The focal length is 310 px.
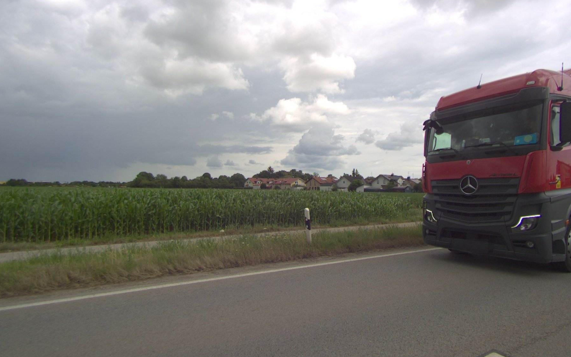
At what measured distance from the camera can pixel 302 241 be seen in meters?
7.37

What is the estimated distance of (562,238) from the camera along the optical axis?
5.93m

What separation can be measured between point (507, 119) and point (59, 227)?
13487 mm

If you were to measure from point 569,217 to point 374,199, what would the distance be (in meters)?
14.1

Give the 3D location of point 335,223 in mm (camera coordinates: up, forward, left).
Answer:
(-1994, 14621, -2340)

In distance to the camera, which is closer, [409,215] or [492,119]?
[492,119]

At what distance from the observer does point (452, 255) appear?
23.0 ft

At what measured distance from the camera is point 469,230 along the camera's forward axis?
6.63 meters

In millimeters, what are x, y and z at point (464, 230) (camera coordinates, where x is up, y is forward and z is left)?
(-1105, 6908, -3947)

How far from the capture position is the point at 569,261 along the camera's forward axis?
614 centimetres

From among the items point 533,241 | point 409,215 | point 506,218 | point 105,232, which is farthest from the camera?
point 409,215

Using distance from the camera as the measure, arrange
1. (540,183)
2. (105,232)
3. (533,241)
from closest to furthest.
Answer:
(540,183) → (533,241) → (105,232)

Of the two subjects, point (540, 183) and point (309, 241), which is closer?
point (540, 183)

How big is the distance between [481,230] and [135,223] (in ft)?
36.0

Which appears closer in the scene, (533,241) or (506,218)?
(506,218)

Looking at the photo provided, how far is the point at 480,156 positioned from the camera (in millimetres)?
6525

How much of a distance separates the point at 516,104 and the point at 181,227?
454 inches

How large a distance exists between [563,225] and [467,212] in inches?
62.1

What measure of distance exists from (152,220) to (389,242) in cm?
909

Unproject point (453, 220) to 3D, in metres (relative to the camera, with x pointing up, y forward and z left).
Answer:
(-0.91, 6.97, -3.74)

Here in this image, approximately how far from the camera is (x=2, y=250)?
8.65m

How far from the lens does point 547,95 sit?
5.86 metres

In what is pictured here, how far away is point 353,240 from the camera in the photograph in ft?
25.7
